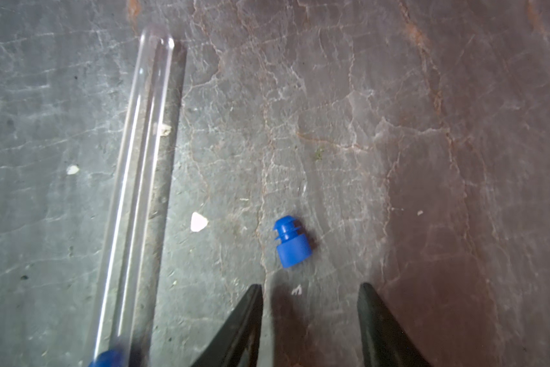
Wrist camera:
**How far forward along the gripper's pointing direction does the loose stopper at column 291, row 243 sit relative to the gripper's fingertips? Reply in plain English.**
Around 0.7 inches to go.

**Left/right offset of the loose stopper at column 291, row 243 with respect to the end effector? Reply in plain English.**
Close to 0.3 inches to the left.

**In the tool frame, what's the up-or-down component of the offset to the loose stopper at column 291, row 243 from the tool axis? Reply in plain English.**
Approximately 0.6 inches up.

